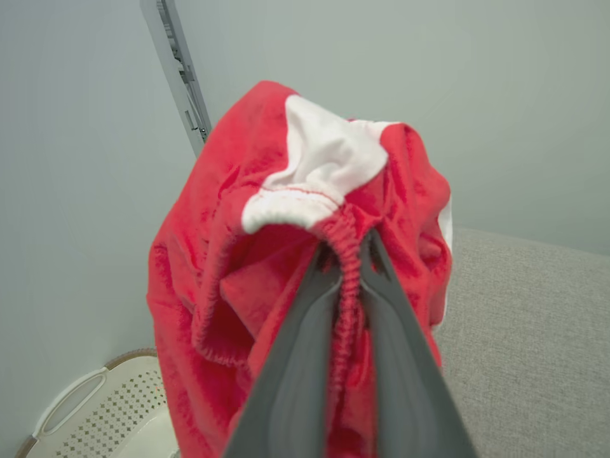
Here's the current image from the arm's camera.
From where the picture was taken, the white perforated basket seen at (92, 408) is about 55 centimetres away.
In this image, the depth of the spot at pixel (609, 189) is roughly 47 centimetres.
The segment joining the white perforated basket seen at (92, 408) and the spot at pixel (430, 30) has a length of 85 centimetres.
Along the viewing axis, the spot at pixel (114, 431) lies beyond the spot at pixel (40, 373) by 8 centimetres.
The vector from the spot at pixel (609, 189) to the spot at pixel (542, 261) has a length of 33 centimetres.
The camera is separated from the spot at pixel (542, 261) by 30 centimetres.
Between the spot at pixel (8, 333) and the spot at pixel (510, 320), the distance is 61 centimetres.
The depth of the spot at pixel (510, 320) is 25 centimetres.
